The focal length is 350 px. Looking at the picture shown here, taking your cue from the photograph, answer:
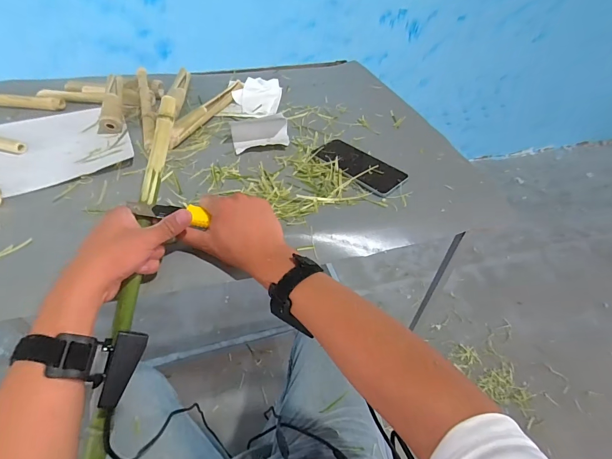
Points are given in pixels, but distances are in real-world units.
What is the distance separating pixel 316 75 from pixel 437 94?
4.302 feet

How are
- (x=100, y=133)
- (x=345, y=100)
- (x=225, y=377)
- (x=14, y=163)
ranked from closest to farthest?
(x=14, y=163) < (x=100, y=133) < (x=345, y=100) < (x=225, y=377)

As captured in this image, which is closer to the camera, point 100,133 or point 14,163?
point 14,163

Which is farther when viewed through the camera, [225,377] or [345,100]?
[225,377]

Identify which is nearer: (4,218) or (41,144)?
(4,218)

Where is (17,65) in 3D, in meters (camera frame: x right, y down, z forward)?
(-0.976, -0.555, 1.176)

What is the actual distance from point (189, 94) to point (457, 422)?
31.14 inches

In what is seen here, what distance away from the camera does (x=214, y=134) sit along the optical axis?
0.661 metres

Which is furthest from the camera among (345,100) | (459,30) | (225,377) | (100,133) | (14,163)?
(459,30)

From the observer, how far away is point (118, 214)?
1.266ft

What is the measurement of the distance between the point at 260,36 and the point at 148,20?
1.278 ft

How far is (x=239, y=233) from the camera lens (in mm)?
401

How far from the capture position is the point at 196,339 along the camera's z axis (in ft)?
4.205

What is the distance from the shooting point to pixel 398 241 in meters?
0.486

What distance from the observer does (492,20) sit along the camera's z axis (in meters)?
1.598

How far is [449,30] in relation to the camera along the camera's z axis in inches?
61.71

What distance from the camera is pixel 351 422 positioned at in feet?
1.811

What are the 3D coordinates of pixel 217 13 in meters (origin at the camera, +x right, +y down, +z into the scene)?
(-0.314, -0.765, 1.232)

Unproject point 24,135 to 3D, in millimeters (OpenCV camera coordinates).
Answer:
(-514, -171, 634)

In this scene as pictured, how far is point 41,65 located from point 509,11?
1921 millimetres

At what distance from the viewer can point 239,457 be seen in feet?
2.054

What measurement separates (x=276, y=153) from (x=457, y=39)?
1.470 metres

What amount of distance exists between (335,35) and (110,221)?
1342mm
